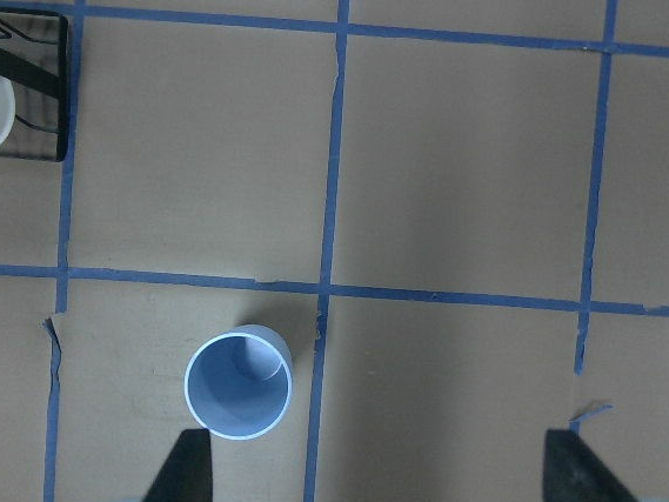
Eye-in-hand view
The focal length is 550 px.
quick q: the point at (249, 283) under 1 meter from the cam? Answer yes or no.
Answer: Yes.
How much distance separates the camera from the point at (393, 419)?
Answer: 0.505 meters.
Measure how far the point at (249, 283) and the point at (181, 212) are from each other.
Answer: 0.090 meters.
Using depth, how far is the point at (126, 296) from the point at (639, 308)?
Answer: 0.472 meters.
distance from camera to the point at (181, 212)?
Answer: 0.497 meters.
